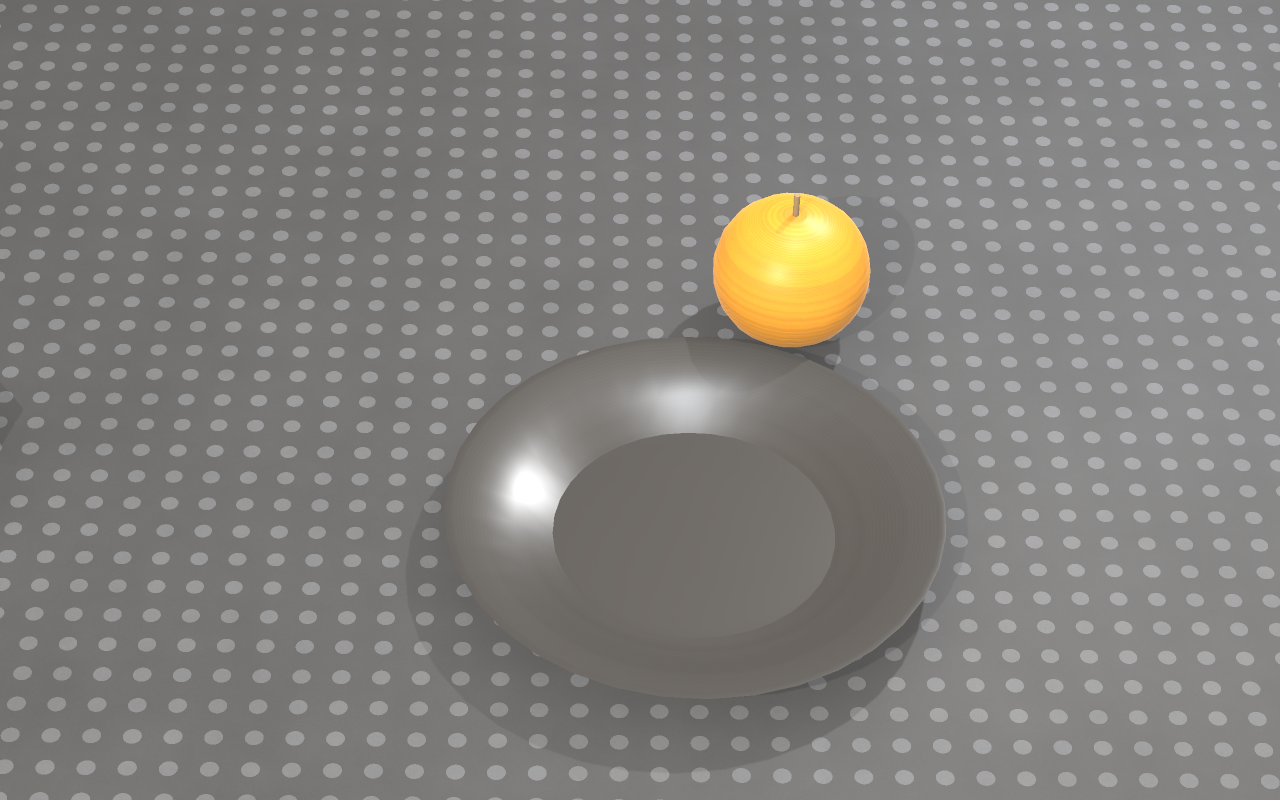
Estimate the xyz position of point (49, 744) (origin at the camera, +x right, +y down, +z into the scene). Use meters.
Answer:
(-0.206, 0.120, 1.008)

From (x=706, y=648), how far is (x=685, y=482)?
0.087 metres

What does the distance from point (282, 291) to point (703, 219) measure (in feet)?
0.592

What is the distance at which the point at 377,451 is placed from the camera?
1116 mm

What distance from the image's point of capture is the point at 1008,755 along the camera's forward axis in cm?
101.4

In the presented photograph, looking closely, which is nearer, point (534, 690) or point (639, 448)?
point (534, 690)

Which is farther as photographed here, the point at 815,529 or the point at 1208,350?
the point at 1208,350

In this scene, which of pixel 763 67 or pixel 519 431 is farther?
pixel 763 67

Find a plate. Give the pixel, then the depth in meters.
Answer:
[695,517], 1.088 meters

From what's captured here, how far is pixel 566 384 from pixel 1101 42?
34.6 cm

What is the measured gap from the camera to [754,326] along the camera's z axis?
113.9cm

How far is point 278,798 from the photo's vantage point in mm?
993

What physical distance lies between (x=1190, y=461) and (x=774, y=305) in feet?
0.566

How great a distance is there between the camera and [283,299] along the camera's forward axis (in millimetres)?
1178

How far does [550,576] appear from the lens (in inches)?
41.78

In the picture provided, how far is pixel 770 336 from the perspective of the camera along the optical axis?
3.742 ft

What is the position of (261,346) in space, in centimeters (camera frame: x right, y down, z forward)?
(-15.2, -2.1, 115.7)

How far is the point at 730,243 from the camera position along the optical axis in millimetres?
1138
